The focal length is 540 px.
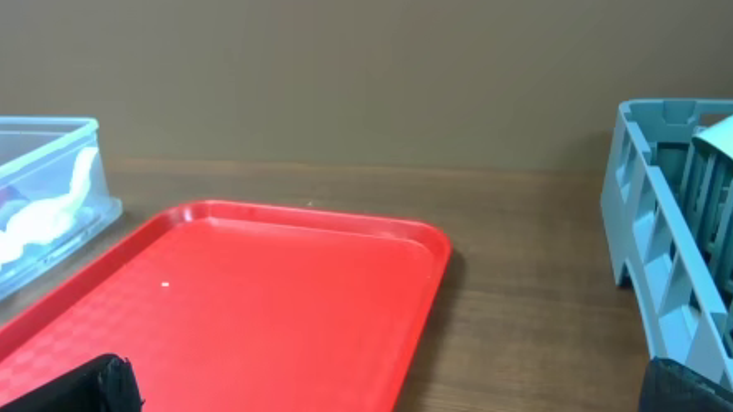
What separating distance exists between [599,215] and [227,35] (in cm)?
45.6

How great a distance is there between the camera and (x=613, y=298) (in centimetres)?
39.7

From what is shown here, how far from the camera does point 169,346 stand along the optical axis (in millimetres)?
390

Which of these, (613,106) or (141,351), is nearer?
(141,351)

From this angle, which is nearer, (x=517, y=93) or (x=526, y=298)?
(x=526, y=298)

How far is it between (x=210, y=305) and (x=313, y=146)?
0.949 ft

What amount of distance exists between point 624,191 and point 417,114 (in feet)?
0.843

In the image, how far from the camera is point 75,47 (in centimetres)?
68.9

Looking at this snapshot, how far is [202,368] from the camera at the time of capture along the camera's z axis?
1.210 feet

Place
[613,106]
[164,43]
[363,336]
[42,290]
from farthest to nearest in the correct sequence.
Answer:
[164,43]
[613,106]
[42,290]
[363,336]

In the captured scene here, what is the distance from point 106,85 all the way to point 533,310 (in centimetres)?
60.4

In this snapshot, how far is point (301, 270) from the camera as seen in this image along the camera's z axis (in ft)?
1.513

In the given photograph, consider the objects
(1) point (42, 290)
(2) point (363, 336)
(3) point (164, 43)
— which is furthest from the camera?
(3) point (164, 43)

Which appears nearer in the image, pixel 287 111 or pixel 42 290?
pixel 42 290

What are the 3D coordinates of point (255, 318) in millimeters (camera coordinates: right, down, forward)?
(-83, 84, 410)

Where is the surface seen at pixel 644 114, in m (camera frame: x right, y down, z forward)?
(0.257, -0.084, 0.482)

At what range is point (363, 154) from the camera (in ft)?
2.153

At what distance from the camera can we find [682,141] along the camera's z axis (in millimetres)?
482

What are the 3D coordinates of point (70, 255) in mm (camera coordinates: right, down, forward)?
(-283, 47, 523)

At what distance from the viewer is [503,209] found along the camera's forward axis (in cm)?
53.2

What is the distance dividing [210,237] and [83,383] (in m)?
0.455

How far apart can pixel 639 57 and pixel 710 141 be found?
0.191 metres

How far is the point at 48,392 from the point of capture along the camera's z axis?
0.077 m
